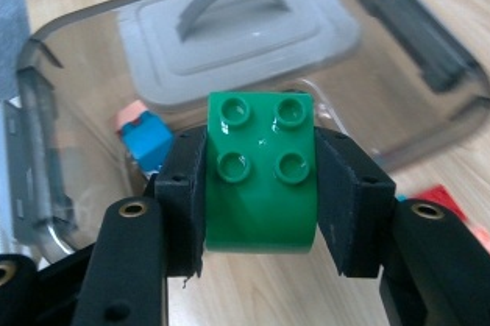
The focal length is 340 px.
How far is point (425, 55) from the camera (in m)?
0.20
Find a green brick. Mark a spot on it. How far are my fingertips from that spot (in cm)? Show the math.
Where the fingertips would meet: pixel (252, 159), depth ~ 11.2 cm
Green brick: pixel (259, 170), depth ~ 10.5 cm
Forward = object depth - fingertip depth = 10.5 - 11.2 = -0.7 cm
Right of the fingertips ~ 0.2 cm
Down from the fingertips ~ 0.3 cm
Straight-line distance = sqrt(forward**2 + right**2 + down**2) = sqrt((-0.7)**2 + 0.2**2 + 0.3**2) = 0.8 cm
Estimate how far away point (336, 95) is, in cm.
32.8
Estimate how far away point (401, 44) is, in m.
0.22
